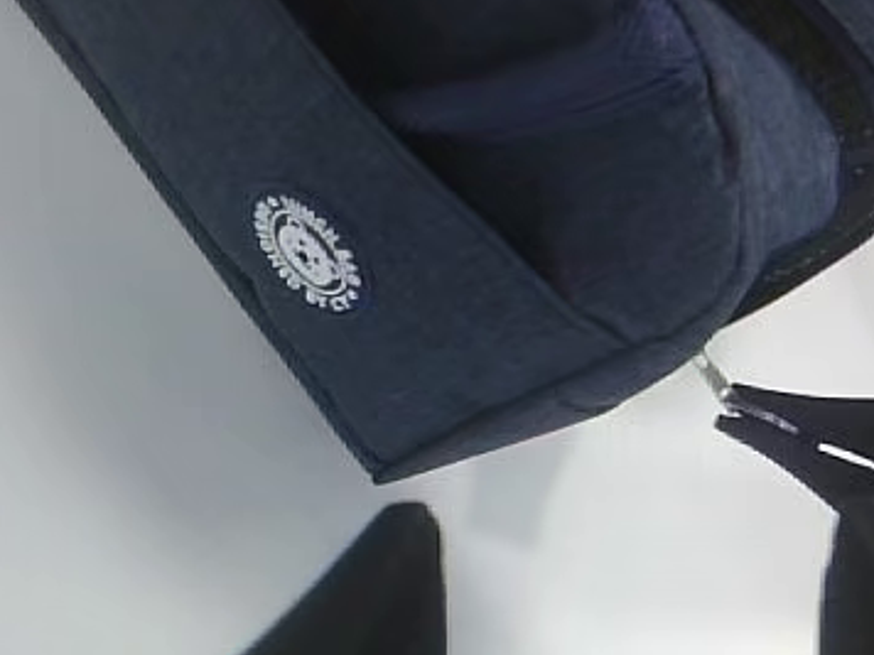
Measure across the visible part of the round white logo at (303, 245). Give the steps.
True size ≈ 3.8 cm
Endpoints: (260, 193), (356, 308)
Size in pixels = √((356 − 260)² + (308 − 193)²) = 150 px
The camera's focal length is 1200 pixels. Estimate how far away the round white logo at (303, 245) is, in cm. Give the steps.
Depth = focal length × true size ÷ size in pixels = 1200 × 3.8 ÷ 150 = 30.4 cm
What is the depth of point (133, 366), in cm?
34.5
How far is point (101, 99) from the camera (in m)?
0.340
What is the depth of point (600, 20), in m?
0.221
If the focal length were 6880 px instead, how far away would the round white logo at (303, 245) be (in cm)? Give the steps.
Depth = focal length × true size ÷ size in pixels = 6880 × 3.8 ÷ 150 = 174.3 cm
